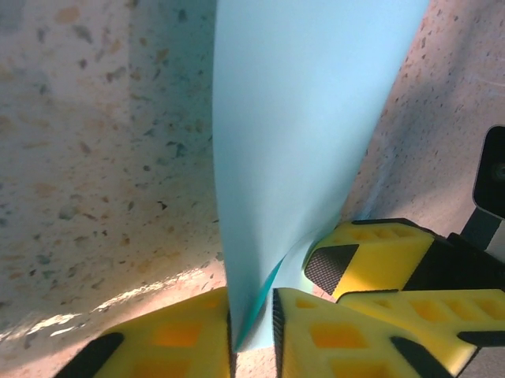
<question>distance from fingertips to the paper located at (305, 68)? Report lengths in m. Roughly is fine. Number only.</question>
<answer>0.07</answer>
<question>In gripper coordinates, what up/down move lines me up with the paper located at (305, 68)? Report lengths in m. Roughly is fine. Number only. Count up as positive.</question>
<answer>0.06</answer>
